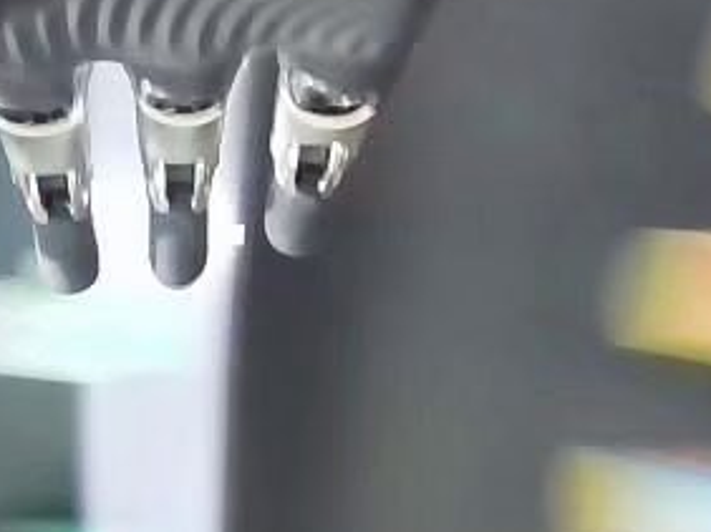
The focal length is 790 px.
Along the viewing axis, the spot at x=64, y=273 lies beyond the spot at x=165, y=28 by 4.1 inches.
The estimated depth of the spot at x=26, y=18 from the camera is 3.0 inches.
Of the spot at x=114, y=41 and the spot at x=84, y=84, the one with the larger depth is the spot at x=84, y=84.
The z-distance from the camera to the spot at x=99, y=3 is 3.2 inches.
